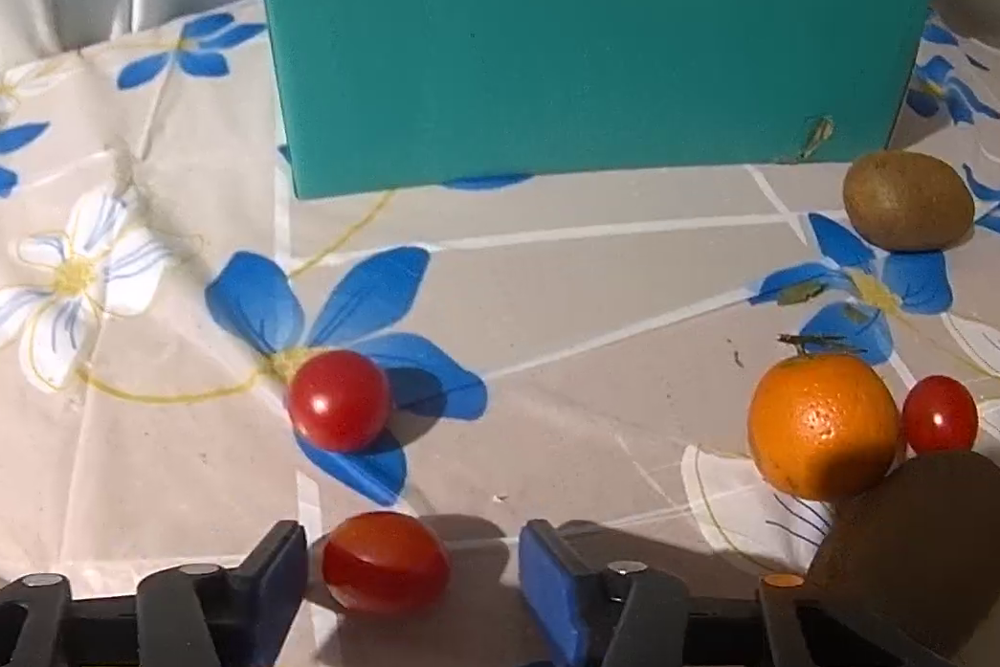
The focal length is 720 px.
What gripper opening do I need for the red cherry tomato seen at <383, 562>?
2.6 centimetres.

Tell me which of the kiwi seen at <903, 199> and the red cherry tomato seen at <383, 562> is more distant from the lens.
The kiwi.

What's the range from the camera to the teal box seen at <473, 10>?
21.9 centimetres.

